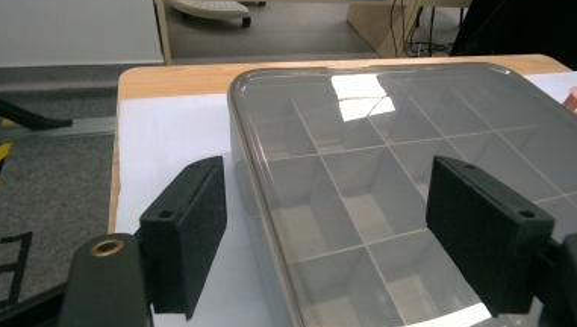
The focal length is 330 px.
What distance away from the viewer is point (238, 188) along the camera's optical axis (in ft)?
0.906

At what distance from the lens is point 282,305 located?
0.511 feet

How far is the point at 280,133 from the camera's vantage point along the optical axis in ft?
0.828

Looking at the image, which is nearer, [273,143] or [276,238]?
[276,238]

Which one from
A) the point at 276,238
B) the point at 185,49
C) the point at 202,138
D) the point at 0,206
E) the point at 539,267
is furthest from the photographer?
the point at 185,49

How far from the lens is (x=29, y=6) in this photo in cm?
107.0

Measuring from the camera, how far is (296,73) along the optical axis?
11.30 inches

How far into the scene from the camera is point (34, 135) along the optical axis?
111.3cm

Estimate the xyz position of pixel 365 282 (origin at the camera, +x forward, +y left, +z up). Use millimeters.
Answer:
(182, -43, -66)

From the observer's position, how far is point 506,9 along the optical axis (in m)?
1.280

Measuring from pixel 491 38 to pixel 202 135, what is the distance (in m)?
1.488

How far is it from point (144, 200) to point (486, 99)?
0.335 m

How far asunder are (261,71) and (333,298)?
182mm

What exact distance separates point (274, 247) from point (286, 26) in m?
1.926

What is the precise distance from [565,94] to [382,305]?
0.540 metres

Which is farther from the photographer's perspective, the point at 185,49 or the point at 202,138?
the point at 185,49

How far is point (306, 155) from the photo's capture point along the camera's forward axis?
248 mm

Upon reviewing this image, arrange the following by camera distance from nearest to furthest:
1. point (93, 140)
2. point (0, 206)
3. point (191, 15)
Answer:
point (0, 206) < point (93, 140) < point (191, 15)

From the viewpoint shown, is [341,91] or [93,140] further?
[93,140]

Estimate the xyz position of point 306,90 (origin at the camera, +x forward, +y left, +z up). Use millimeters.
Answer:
(287, -16, 64)

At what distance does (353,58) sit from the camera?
68.60 inches

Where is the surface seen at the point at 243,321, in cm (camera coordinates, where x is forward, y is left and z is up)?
(21.2, 2.9, -10.2)

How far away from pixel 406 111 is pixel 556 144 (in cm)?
13.8
